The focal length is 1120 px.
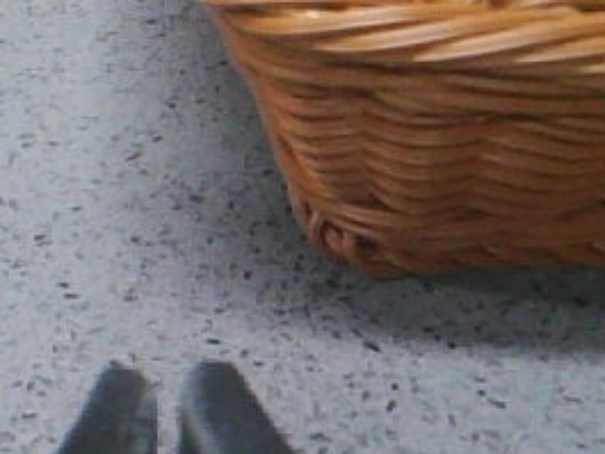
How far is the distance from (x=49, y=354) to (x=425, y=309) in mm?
67

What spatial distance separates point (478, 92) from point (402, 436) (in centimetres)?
5.5

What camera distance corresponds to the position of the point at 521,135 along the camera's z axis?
0.172 meters

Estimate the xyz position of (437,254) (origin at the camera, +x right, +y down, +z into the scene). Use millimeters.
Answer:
(23, 5, 200)

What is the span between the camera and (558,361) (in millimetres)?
199

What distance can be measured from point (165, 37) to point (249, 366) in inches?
4.46

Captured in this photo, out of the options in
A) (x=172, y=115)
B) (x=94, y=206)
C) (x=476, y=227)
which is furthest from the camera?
(x=172, y=115)

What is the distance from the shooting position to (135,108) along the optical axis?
0.802 ft

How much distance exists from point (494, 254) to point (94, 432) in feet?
0.393

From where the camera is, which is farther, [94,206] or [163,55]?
[163,55]

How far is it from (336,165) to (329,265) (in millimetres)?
31

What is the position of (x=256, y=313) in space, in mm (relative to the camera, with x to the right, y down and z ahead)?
(-8, 15, 197)

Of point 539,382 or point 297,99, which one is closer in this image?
point 297,99

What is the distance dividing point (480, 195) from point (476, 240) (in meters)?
0.014

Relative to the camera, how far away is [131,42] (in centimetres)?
26.8

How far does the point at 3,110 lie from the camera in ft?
0.777

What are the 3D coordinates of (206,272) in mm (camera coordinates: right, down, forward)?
(-17, 8, 204)

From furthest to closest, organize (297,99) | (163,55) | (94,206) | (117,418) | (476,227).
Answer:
1. (163,55)
2. (94,206)
3. (476,227)
4. (297,99)
5. (117,418)

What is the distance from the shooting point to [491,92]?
0.161 metres

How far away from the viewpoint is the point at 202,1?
15.3cm

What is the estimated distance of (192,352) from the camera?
0.615 ft

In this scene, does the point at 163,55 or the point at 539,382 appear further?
the point at 163,55

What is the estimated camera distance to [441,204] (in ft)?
0.614
